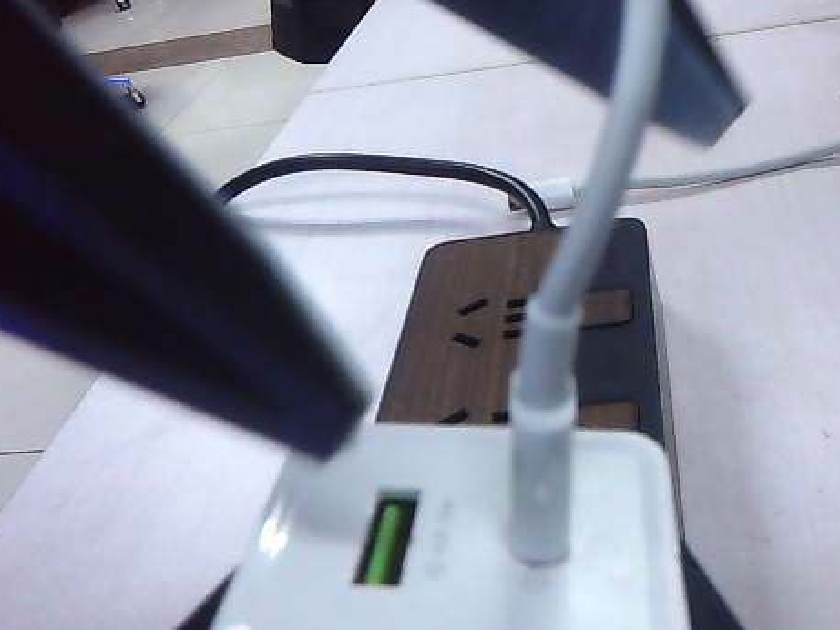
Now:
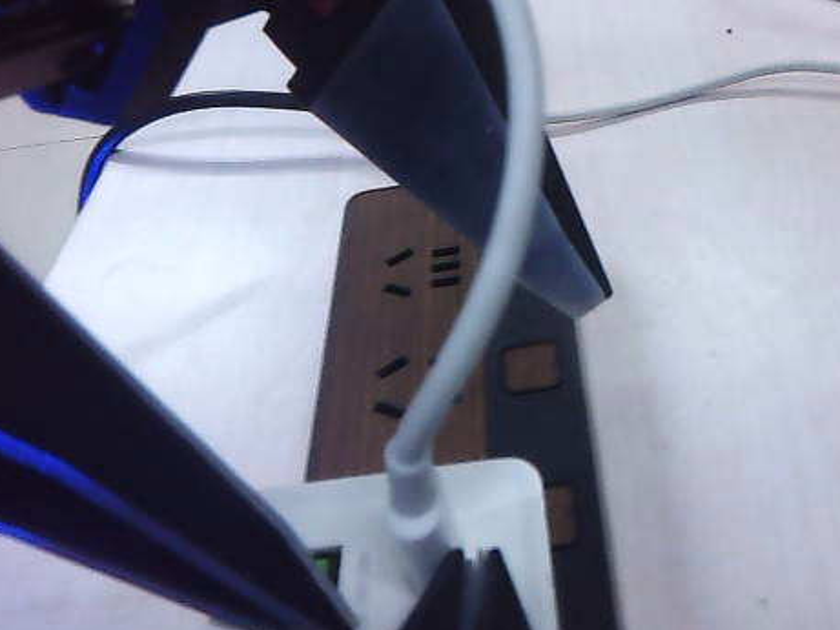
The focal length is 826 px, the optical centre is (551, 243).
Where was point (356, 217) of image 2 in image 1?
[433, 267]
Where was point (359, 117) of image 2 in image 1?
moved
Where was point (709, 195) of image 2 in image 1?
[824, 261]
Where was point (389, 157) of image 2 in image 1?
moved
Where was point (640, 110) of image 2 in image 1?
[747, 175]
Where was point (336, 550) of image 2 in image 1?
moved
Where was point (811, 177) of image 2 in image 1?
out of view
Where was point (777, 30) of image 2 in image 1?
out of view
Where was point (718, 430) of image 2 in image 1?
[833, 523]
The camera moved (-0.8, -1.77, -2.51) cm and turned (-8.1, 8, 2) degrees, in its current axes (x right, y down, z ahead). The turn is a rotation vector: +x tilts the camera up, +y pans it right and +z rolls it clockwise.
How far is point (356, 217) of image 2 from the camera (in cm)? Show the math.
In image 1: (433, 267)
Lens distortion: small
With the camera's turn undone = (433, 267) rotated by (8.1, -8, -2) degrees = (310, 155)
Disparity in y = 155 − 217 = -62 px
Pixels from centre = 155 − 243 = -88 px
Depth = (focal length × move down − pixels from centre × move ahead) ÷ disparity = (826 × (-1.77) − (-88) × (-2.51)) ÷ (-62) = (-1462.02 − 220.88) ÷ (-62) = -1682.9 ÷ (-62) = 27.1 cm
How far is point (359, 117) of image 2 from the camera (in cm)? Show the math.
In image 1: it moved, so can't triangulate
Depth ≈ 15.8 cm
